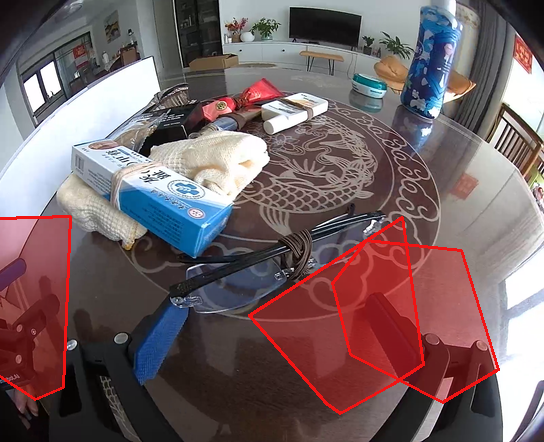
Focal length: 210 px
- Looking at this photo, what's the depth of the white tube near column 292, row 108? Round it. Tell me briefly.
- About 22 centimetres from the camera.
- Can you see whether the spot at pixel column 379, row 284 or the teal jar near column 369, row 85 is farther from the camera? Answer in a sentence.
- The teal jar near column 369, row 85 is the more distant one.
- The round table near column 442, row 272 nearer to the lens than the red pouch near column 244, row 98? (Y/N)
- Y
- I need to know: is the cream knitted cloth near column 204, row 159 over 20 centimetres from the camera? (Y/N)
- N
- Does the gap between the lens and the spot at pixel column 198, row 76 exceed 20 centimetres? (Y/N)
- Y
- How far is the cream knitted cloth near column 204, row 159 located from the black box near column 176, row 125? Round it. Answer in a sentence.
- It's about 8 centimetres.
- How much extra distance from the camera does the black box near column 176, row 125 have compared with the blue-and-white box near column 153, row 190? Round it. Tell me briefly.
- Close to 6 centimetres.
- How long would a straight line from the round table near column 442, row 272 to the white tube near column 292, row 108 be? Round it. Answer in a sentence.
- They're about 23 centimetres apart.
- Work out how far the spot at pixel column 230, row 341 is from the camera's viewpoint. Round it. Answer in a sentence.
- The spot at pixel column 230, row 341 sits about 10 centimetres away.
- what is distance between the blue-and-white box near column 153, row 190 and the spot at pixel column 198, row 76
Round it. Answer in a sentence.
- That's roughly 49 centimetres.
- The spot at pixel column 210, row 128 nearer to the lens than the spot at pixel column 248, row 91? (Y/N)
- Y
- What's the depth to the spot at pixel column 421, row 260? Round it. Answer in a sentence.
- It's 13 centimetres away.
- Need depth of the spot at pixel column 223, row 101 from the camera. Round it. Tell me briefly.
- 21 centimetres or so.
